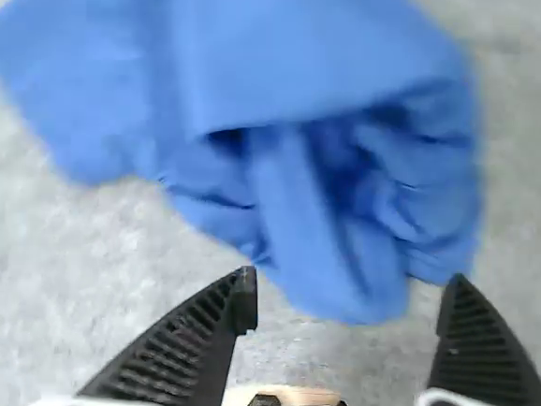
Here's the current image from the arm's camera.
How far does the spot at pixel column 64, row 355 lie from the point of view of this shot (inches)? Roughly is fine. The spot at pixel column 64, row 355 sits about 11 in away.
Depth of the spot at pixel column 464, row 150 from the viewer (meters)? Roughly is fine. 0.24 m, roughly.
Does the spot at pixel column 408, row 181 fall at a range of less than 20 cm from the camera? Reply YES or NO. NO
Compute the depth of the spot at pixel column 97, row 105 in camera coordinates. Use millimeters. Estimated at 252 mm.
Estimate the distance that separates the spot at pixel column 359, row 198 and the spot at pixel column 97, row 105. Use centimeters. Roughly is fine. They're about 16 cm apart.
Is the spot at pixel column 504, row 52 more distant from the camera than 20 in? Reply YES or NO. NO
